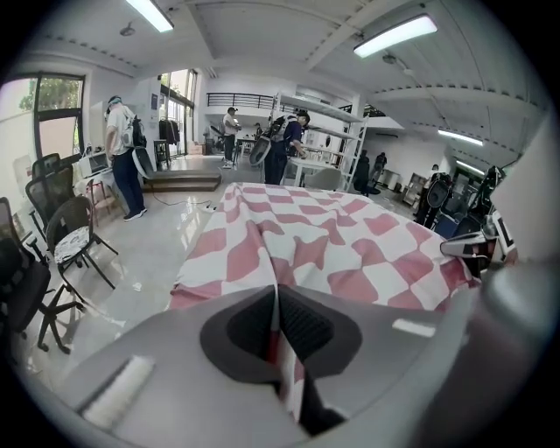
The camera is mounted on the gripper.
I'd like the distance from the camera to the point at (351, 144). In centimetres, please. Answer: 275.0
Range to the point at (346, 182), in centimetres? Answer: 310.1
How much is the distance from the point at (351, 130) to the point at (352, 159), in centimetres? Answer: 73.5
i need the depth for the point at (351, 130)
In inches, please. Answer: 103.9
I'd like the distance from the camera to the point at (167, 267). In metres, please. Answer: 0.926
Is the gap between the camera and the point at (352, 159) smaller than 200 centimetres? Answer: Nope
